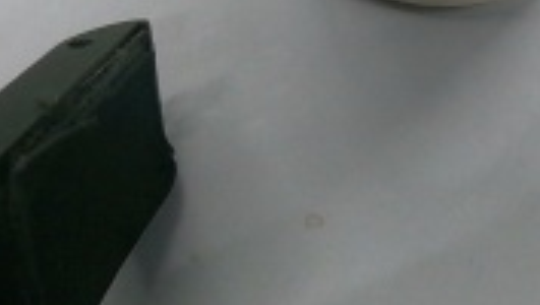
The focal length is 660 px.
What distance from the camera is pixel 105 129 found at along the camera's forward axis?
80mm

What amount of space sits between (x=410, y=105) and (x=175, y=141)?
0.123ft

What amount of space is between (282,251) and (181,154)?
0.073ft

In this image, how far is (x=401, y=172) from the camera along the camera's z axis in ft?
0.332

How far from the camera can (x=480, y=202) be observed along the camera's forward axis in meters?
0.098

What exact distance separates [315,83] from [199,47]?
0.021 meters

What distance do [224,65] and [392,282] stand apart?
0.144 ft

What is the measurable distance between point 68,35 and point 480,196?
73 millimetres

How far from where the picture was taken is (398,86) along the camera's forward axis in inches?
4.17

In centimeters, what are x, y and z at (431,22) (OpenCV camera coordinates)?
(2.7, -2.2, 10.9)

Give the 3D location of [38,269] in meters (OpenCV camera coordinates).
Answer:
(-0.022, 0.011, 0.070)

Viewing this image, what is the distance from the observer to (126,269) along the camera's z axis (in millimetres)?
103

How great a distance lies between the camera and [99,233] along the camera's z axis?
0.081m

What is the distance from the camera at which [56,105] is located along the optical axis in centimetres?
7.4

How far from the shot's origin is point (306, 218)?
10.1 cm

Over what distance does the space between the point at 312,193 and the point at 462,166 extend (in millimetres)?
23

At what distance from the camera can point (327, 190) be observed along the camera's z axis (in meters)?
0.102

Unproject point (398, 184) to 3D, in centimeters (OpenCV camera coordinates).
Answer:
(2.0, 0.5, 10.1)
